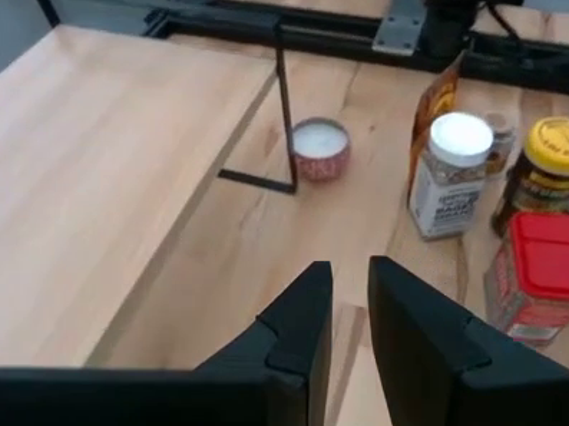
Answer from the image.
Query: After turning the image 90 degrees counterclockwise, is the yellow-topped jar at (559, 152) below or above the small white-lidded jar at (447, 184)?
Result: above
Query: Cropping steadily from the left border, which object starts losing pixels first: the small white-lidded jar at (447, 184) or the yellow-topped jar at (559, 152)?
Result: the small white-lidded jar
